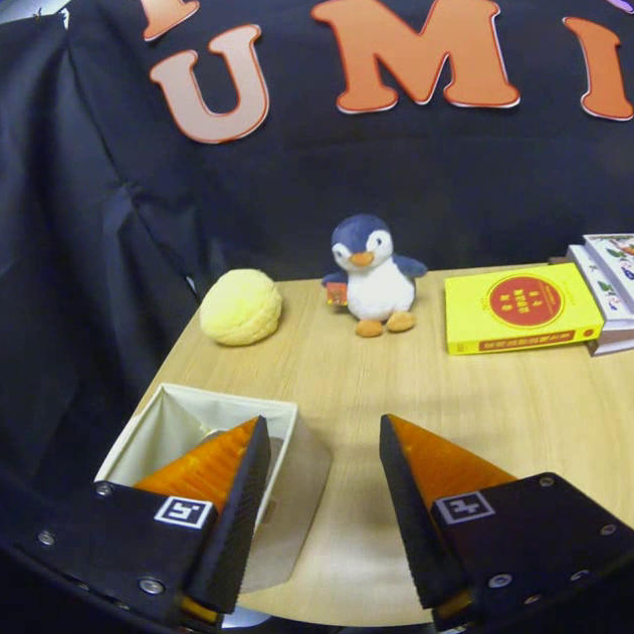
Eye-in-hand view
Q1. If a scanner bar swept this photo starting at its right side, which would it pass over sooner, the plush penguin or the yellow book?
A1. the yellow book

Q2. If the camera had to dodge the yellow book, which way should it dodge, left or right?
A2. left

